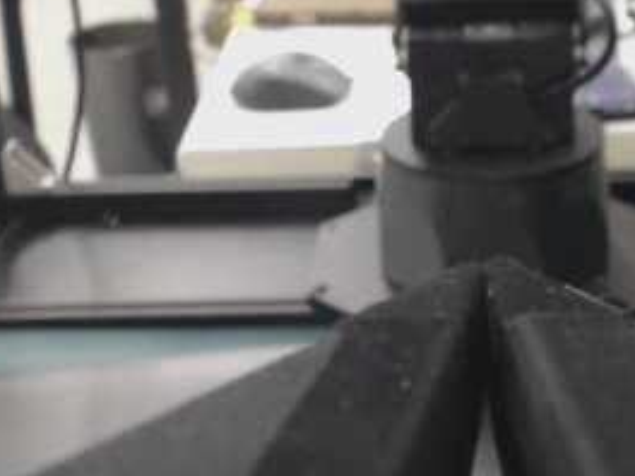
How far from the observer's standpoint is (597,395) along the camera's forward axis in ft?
0.344

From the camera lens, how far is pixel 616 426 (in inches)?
3.86

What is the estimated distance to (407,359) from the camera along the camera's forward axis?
116mm

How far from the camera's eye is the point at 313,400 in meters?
0.106

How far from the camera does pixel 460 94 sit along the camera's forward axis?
0.733 meters

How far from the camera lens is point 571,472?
0.096 metres

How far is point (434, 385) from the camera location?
0.111m

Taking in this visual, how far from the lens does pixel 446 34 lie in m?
0.724
